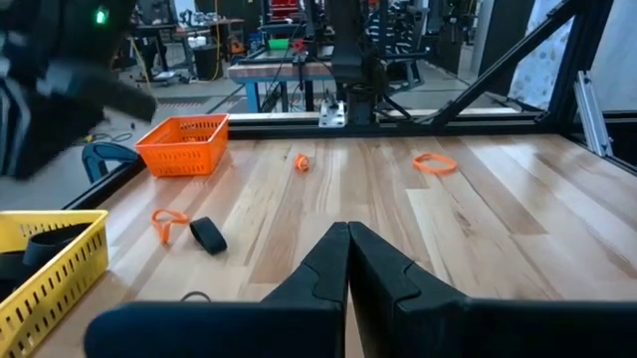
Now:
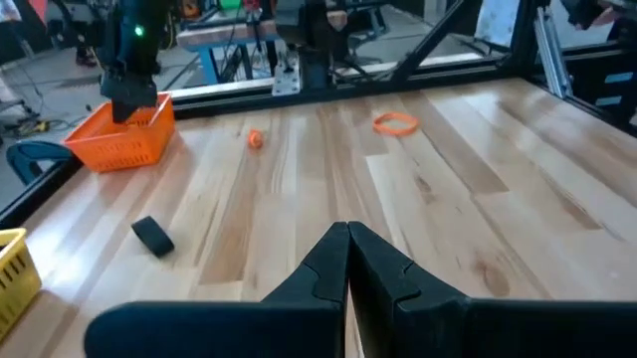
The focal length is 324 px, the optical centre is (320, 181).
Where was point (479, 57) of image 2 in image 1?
[517, 112]
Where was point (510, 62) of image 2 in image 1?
[548, 118]
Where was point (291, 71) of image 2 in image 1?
[336, 107]
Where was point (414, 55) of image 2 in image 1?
[455, 104]
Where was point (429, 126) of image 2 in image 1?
[467, 169]
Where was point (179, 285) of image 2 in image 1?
[230, 281]
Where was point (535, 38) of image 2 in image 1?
[575, 98]
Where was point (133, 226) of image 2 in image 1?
[191, 224]
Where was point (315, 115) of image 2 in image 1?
[357, 148]
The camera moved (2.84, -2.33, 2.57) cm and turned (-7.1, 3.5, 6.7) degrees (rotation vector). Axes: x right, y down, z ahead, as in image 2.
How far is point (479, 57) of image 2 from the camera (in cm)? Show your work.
In image 1: (517, 112)
Lens distortion: small
With the camera's turn undone = (517, 112) rotated by (7.1, -3.5, -6.7) degrees = (486, 50)
Parallax in x = 486 - 479 = 7 px, too small to triangulate
Depth: about 62.1 cm
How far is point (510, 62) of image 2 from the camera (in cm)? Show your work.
In image 1: (548, 118)
Lens distortion: small
With the camera's turn undone = (548, 118) rotated by (7.1, -3.5, -6.7) degrees = (516, 53)
Parallax in y = 53 - 62 = -9 px, too small to triangulate
Depth: about 55.6 cm
